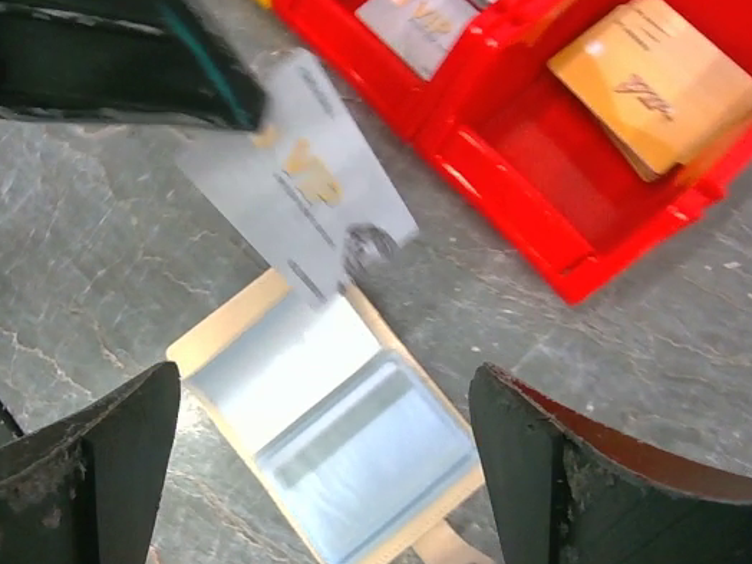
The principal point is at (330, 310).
Output the position of the light grey credit card minus the position of the fingertips, along camera axes x forward, y right, z down, in centimetres.

4.0, -0.9, -6.1

